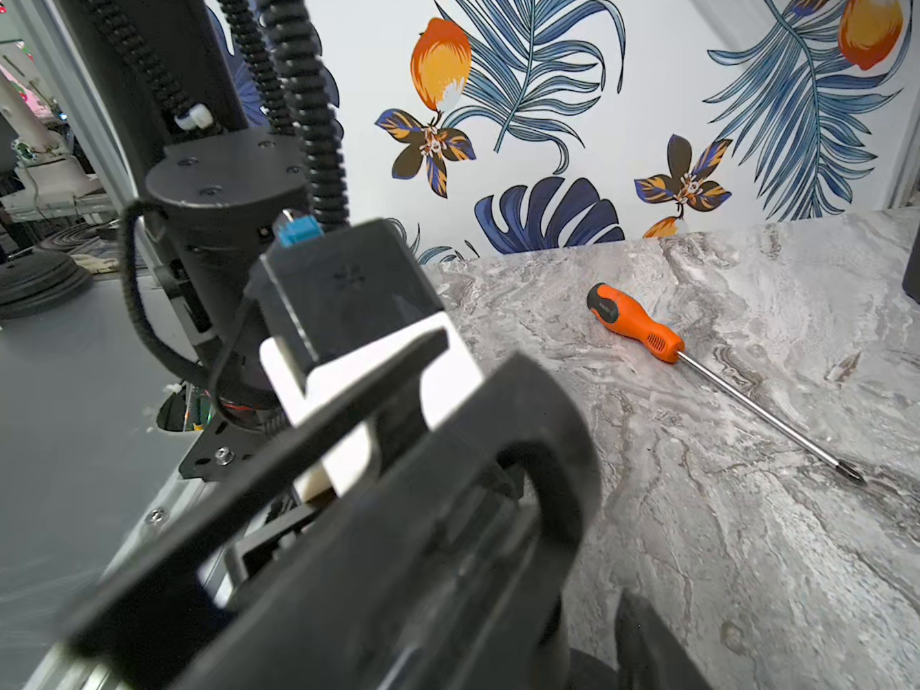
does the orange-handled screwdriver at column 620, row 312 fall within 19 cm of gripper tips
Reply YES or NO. NO
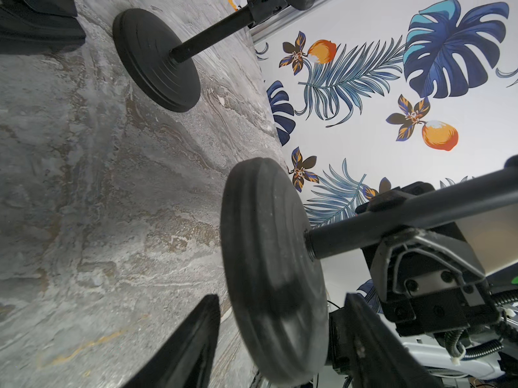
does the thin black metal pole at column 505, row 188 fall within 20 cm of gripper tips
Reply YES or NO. YES
